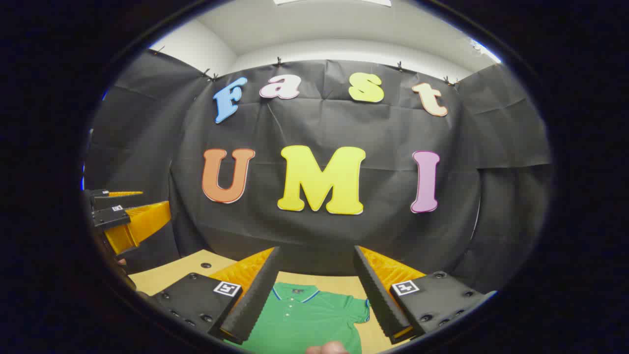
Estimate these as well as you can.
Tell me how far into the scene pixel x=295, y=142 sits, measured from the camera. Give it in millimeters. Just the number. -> 674
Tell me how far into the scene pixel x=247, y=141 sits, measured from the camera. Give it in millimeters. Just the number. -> 677
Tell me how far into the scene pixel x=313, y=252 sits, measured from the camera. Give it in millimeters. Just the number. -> 614
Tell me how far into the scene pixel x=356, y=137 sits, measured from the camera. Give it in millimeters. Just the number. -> 649
